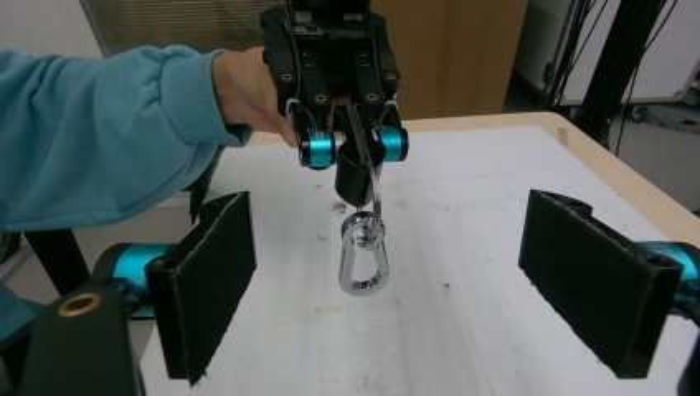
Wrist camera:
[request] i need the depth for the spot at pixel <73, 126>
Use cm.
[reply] About 30.2 cm.
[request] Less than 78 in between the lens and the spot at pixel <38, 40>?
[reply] Yes
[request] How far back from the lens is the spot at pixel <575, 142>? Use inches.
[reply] I'd say 22.7 in.
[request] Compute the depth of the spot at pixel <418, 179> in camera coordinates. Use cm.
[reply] Maybe 47.2 cm.
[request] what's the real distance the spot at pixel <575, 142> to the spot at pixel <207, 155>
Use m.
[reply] Just about 0.555 m.
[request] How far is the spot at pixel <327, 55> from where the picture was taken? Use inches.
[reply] Estimated at 7.8 in.
